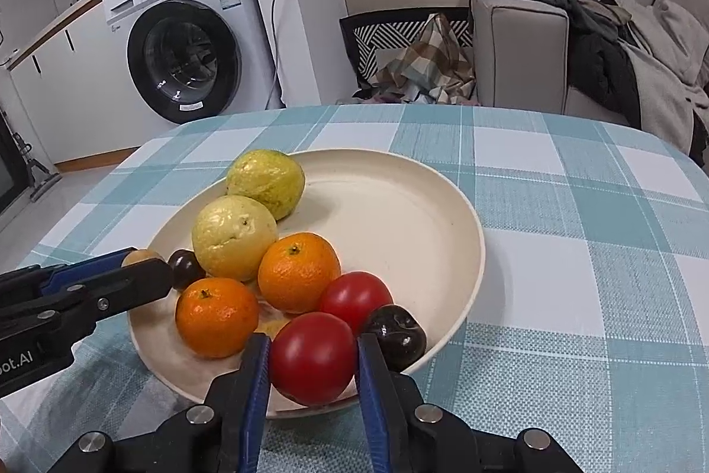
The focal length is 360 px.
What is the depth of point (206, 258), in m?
0.18
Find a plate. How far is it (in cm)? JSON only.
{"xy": [391, 218], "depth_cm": 22.1}
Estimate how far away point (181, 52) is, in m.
1.20
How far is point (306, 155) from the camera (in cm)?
26.2
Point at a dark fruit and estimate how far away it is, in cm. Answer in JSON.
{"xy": [401, 338], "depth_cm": 12.6}
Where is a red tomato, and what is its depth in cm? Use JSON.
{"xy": [312, 354], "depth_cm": 10.9}
